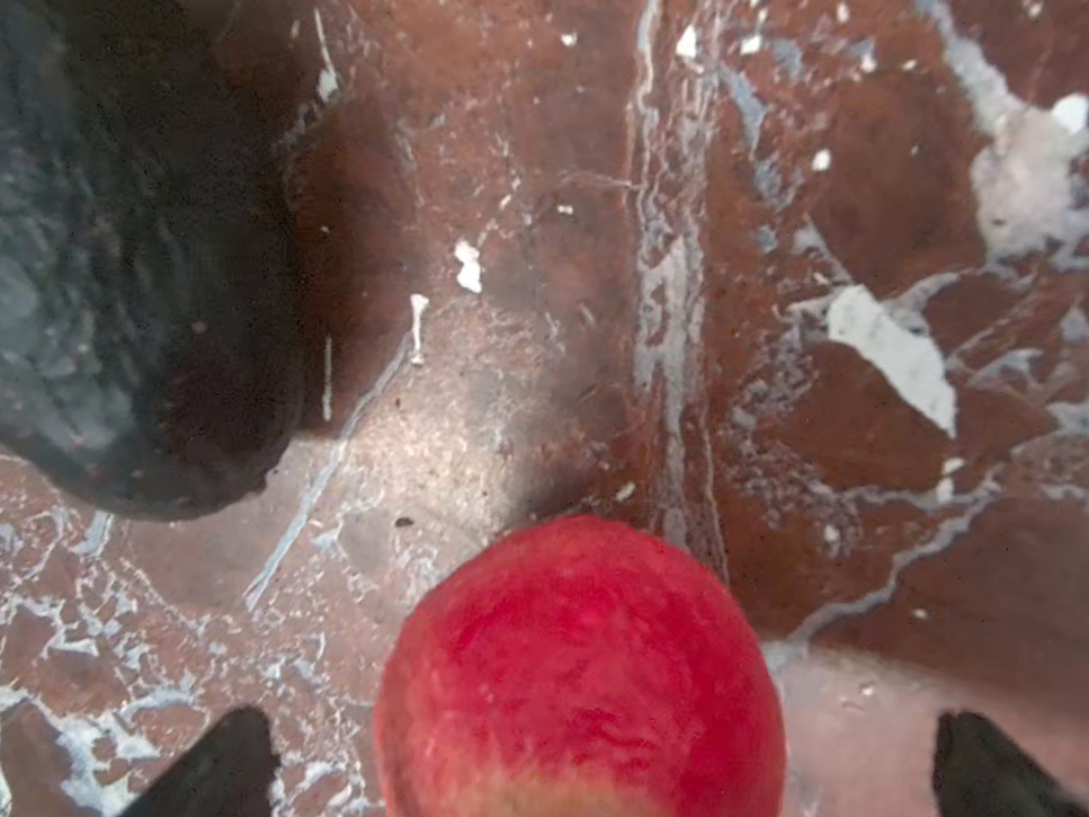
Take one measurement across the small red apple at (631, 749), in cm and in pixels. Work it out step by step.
Actual size ≈ 5.4 cm
Edge pixels: (377, 749), (784, 749)
Apparent size = 784 - 377 = 407 px
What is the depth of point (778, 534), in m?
0.132
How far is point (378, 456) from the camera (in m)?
0.147
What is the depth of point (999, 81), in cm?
11.6
